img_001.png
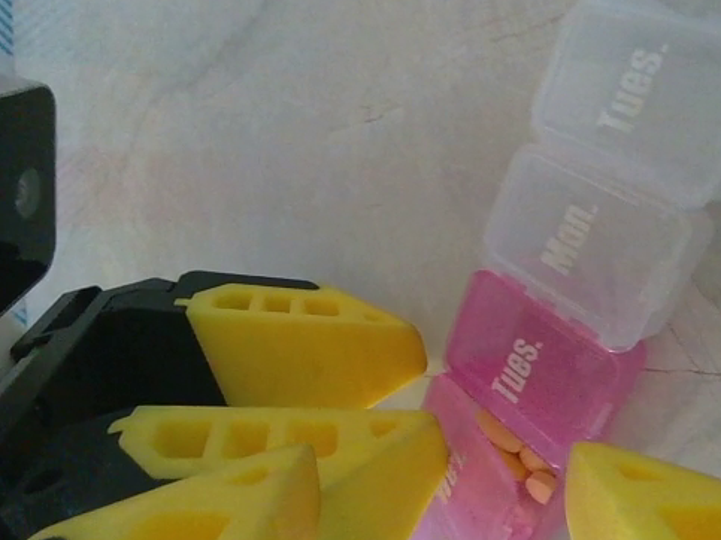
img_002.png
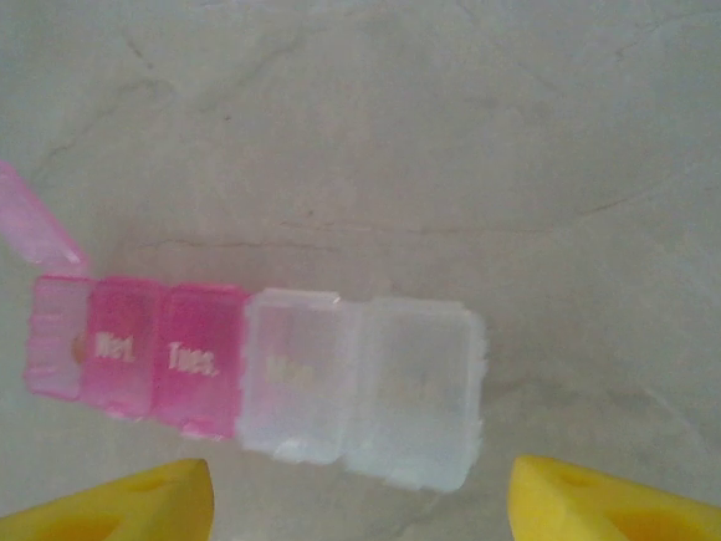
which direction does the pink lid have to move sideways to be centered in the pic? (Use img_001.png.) Left.
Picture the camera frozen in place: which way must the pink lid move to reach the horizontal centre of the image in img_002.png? Right.
